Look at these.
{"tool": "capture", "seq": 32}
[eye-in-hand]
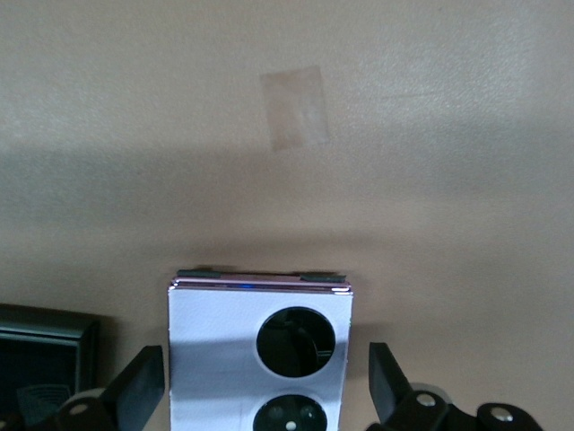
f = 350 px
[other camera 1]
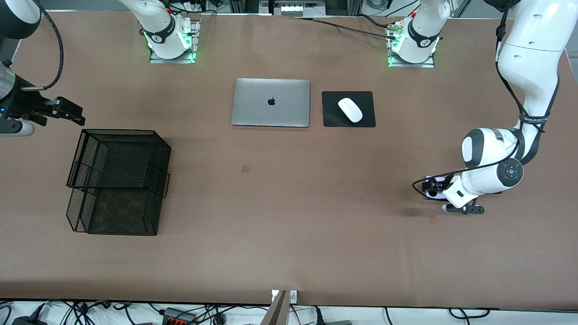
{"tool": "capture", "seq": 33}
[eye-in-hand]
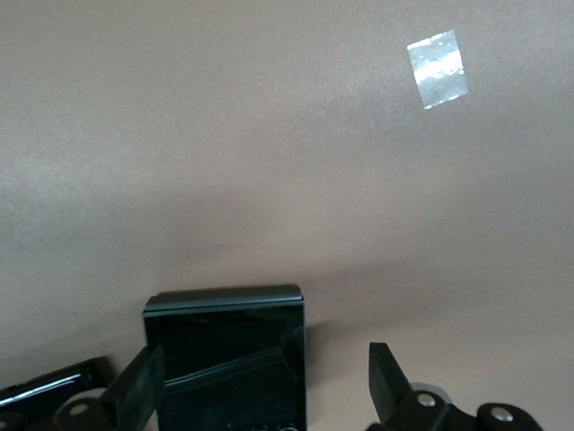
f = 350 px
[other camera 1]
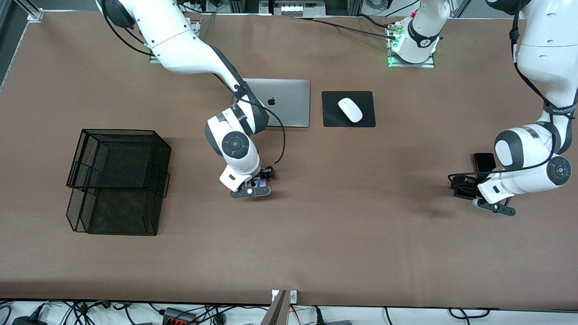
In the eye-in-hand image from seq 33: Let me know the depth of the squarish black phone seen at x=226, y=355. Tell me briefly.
The camera is 0.160 metres from the squarish black phone seen at x=226, y=355.
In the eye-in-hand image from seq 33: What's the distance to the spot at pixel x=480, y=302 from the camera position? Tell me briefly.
Its depth is about 0.184 metres.
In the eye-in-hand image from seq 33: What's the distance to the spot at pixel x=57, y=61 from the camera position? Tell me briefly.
Roughly 0.141 metres from the viewpoint.
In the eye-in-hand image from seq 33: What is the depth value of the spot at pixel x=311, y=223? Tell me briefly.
Roughly 0.167 metres from the viewpoint.
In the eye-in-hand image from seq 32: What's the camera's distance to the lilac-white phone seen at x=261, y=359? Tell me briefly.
Around 0.140 metres.
